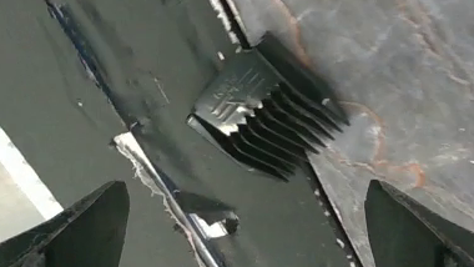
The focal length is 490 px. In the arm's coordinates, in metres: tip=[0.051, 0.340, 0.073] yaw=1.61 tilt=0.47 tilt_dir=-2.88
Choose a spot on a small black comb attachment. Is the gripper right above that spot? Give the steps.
Small black comb attachment: pixel (268, 110)
Going straight down, the gripper lands at: (262, 124)
Error right in the picture ≈ 0.003 m
Error up in the picture ≈ 0.006 m
Picture right, in the arm's axes = (cos(yaw), sin(yaw)) = (cos(1.61), sin(1.61)) = (-0.039, 0.999)
Picture up, in the arm's axes = (-sin(yaw), cos(yaw)) = (-0.999, -0.039)
Move = error right * picture right + error up * picture up = 0.003 * (-0.039, 0.999) + 0.006 * (-0.999, -0.039) = (-0.006, 0.003) m
New position = tip + move = (0.051, 0.340) + (-0.006, 0.003) = (0.045, 0.343) m
Distance to move = sqrt((-0.006)^2 + 0.003^2) = 0.007 m
Lined up (within 0.02 m)? 0.007 < 0.02, so yes
